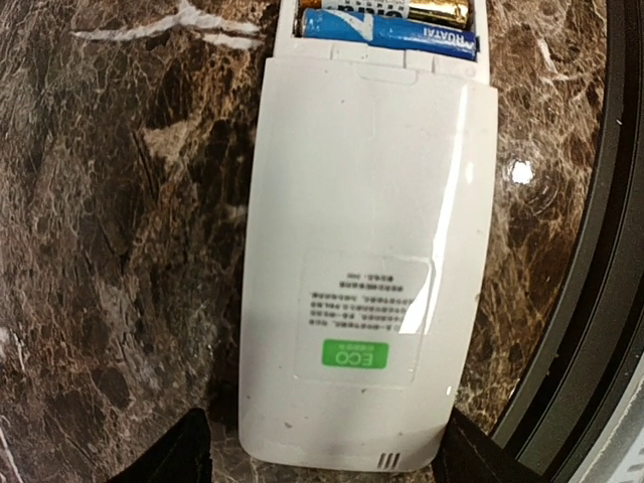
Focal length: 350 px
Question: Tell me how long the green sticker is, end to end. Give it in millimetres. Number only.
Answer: 14

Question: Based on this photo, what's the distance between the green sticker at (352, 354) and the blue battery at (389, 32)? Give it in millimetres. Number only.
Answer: 74

